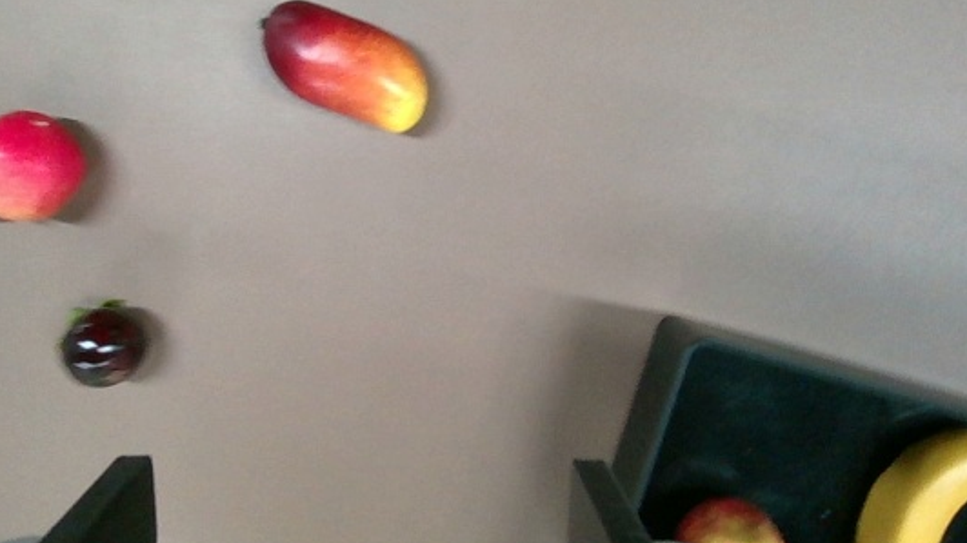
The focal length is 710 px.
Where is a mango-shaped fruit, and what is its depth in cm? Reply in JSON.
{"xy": [346, 66], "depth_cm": 45.0}
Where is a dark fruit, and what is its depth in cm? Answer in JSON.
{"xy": [102, 347], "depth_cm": 50.9}
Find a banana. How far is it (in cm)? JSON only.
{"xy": [927, 485], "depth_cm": 44.9}
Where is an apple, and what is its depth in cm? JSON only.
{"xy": [22, 166], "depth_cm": 48.0}
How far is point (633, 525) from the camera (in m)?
0.122
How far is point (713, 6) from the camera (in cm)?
46.9
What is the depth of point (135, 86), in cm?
53.0
